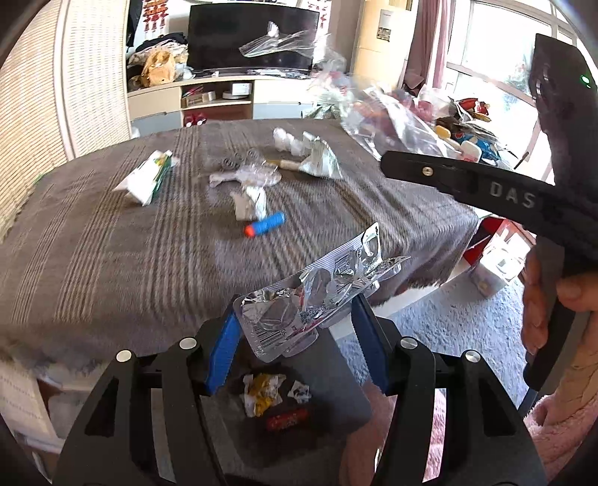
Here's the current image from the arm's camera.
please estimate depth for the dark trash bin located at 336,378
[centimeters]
28.4 centimeters
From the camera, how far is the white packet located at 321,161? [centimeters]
34.0 centimeters
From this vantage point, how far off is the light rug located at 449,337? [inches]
22.5 inches
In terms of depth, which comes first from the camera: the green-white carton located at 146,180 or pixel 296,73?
The green-white carton located at 146,180
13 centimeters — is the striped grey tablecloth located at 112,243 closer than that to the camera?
No
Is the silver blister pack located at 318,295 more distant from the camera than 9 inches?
No
